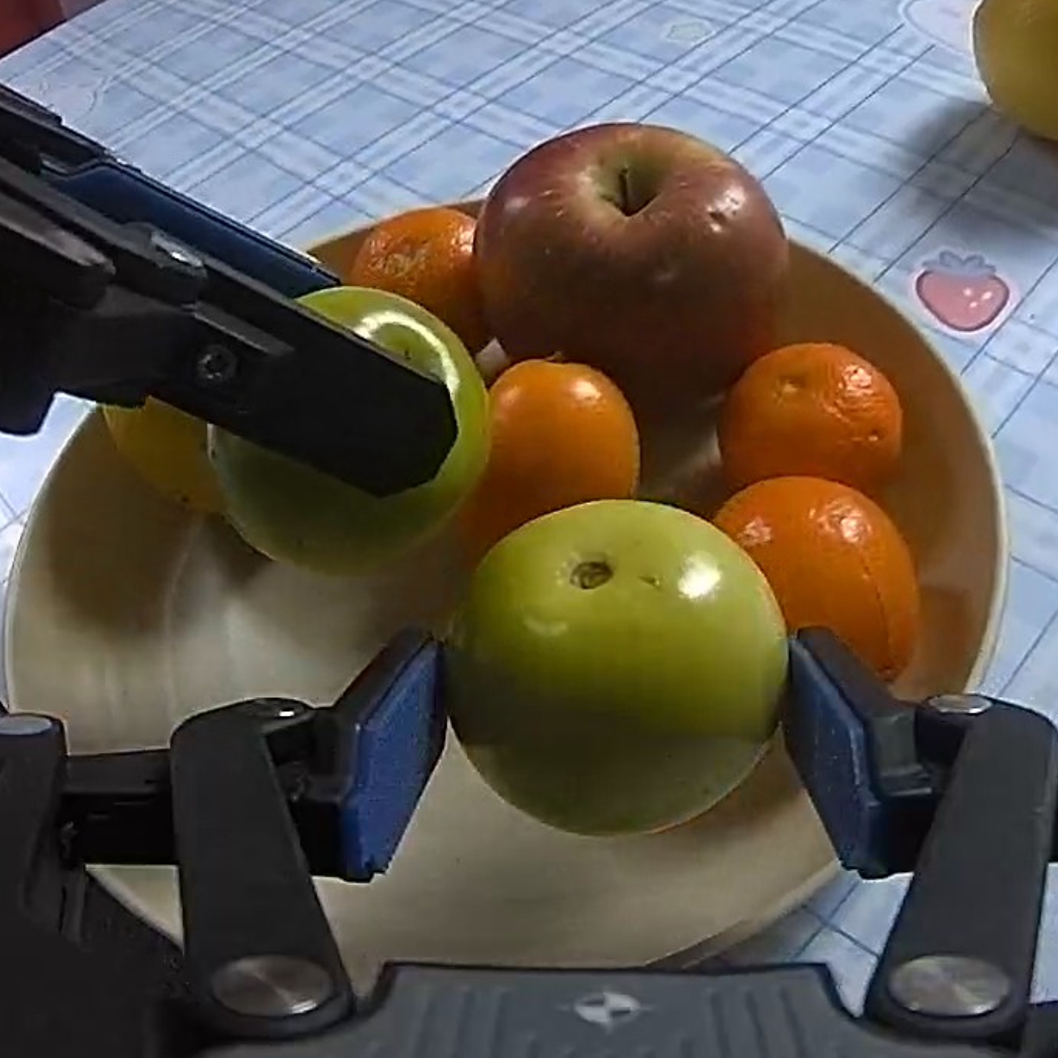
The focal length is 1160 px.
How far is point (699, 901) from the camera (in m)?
0.171
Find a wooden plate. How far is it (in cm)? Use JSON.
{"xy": [936, 474], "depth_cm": 21.3}
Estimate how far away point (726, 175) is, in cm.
22.7
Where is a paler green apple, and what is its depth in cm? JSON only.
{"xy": [617, 665], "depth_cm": 12.3}
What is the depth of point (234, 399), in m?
0.139
